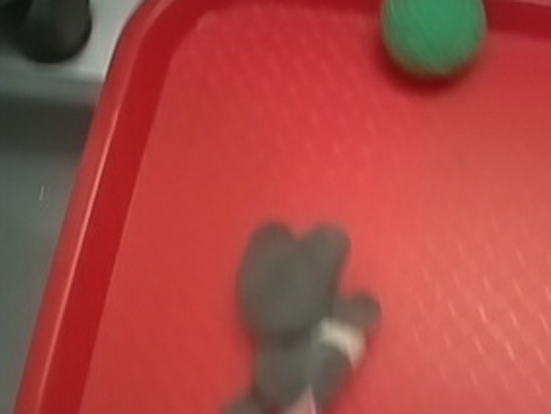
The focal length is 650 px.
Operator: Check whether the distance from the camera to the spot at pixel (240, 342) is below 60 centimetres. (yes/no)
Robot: Yes
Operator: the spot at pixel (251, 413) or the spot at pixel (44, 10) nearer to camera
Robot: Of the spot at pixel (44, 10) and the spot at pixel (251, 413), the one nearer the lens is the spot at pixel (251, 413).
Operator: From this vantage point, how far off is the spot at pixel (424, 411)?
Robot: Along the camera's viewing axis, the spot at pixel (424, 411) is 22.3 centimetres out.
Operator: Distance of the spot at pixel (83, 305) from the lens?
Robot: The distance between the lens and the spot at pixel (83, 305) is 24.8 centimetres.
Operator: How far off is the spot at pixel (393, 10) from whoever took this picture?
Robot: The spot at pixel (393, 10) lies at roughly 24.2 centimetres from the camera.
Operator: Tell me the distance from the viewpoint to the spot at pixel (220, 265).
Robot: The range from the camera to the spot at pixel (220, 265) is 25.2 centimetres.
